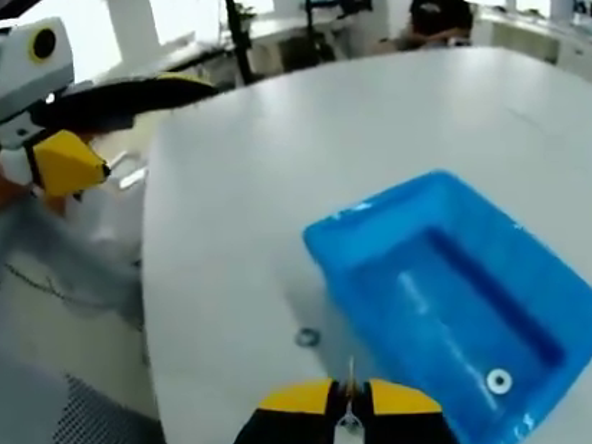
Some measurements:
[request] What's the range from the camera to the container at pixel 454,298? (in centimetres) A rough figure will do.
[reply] 19 centimetres
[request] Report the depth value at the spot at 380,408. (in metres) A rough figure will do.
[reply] 0.08 metres
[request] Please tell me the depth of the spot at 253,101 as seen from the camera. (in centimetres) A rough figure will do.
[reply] 58 centimetres
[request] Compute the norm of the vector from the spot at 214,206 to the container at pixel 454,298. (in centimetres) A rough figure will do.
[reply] 26 centimetres
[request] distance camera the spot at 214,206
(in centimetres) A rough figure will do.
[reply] 33 centimetres
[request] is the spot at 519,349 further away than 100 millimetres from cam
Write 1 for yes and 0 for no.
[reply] 1
